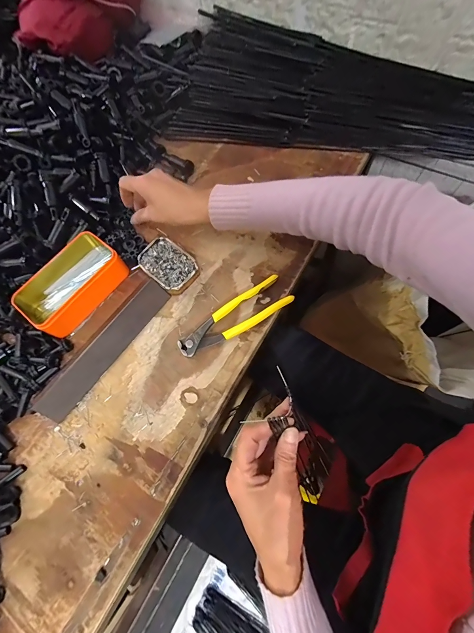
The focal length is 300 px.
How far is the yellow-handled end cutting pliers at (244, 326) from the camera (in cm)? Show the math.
Opposite edges: (177, 343), (277, 279)
Real size across the view ≈ 16.5 cm
Apparent size = sqrt((277 - 177)^2 + (343 - 279)^2) = 119 px
Distance = focal length * real size / apparent size = 300 * 16.5 / 119 = 41.6 cm
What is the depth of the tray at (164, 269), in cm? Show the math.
Opposite edges: (147, 246), (190, 283)
Real size across the view ≈ 8.6 cm
Apparent size = sqrt((190 - 147)^2 + (283 - 246)^2) = 57 px
Distance = focal length * real size / apparent size = 300 * 8.6 / 57 = 45.3 cm
